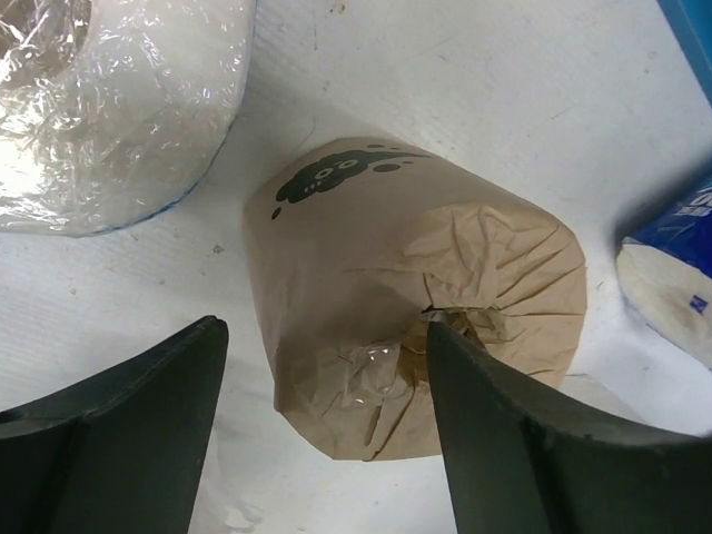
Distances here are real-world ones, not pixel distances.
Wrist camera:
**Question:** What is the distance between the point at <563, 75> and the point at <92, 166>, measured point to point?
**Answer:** Just about 0.242 metres.

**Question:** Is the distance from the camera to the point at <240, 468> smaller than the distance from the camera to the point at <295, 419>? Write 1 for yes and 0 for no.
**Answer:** 0

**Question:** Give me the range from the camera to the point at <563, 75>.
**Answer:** The camera is 0.258 metres from the point at <563, 75>.

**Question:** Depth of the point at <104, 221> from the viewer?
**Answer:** Approximately 0.109 metres.

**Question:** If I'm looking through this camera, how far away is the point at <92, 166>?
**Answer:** Depth: 0.103 metres.

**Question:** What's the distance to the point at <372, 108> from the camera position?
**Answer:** I'd estimate 0.232 metres.

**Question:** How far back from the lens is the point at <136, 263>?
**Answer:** It's about 0.225 metres away.

